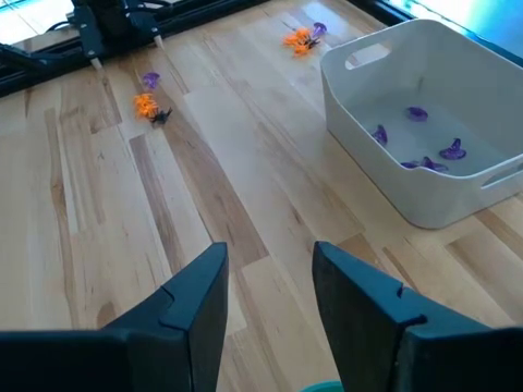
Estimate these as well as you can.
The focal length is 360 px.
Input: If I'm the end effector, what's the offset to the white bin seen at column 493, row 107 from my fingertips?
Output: right by 22.9 centimeters / up by 1.7 centimeters / forward by 24.8 centimeters
